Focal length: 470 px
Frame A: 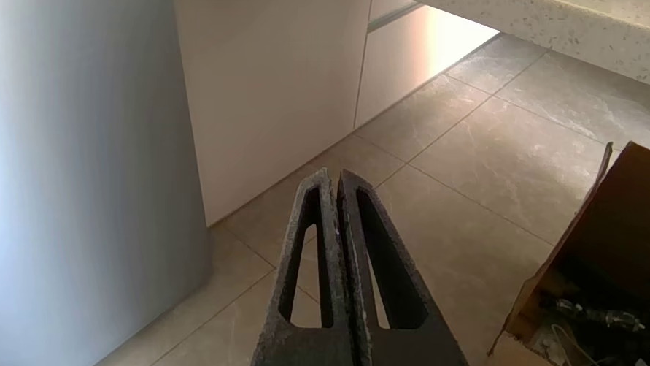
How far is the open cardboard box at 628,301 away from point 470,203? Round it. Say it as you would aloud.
forty-five centimetres
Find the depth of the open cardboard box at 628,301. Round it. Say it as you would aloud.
one hundred nine centimetres
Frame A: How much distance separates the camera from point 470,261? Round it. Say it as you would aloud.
one hundred twenty-four centimetres
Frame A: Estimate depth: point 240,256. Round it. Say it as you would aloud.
one hundred twenty centimetres
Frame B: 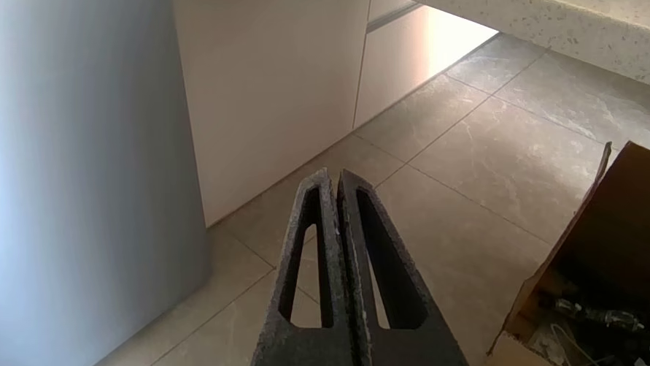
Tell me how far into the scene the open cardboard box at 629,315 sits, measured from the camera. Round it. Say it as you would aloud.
ninety-eight centimetres
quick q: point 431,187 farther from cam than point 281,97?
yes
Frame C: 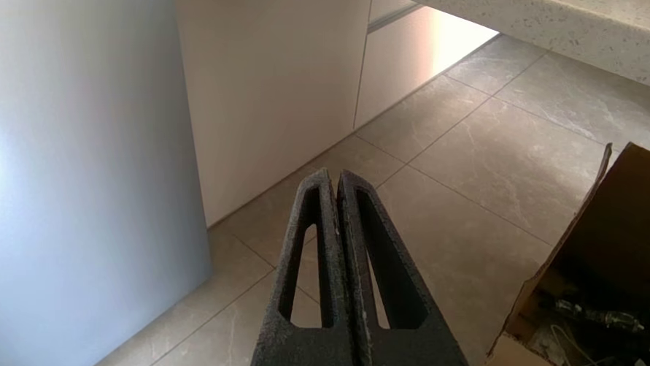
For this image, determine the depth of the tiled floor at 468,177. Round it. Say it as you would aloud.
one hundred forty-eight centimetres
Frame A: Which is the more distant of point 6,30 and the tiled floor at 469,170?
the tiled floor at 469,170
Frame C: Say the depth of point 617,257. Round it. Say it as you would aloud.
one hundred fourteen centimetres
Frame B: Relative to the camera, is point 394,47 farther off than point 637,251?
yes
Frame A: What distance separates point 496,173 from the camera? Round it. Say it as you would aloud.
one hundred forty-nine centimetres
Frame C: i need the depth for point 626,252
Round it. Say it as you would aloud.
one hundred twelve centimetres
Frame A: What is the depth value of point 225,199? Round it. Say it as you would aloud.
one hundred seventeen centimetres
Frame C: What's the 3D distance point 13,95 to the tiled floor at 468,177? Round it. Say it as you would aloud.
one hundred twenty-four centimetres
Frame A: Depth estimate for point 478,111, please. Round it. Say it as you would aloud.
one hundred seventy-three centimetres
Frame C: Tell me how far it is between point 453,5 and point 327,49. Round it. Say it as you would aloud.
seventy-three centimetres
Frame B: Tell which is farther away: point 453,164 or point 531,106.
point 531,106
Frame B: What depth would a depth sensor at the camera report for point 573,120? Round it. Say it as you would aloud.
one hundred seventy-two centimetres
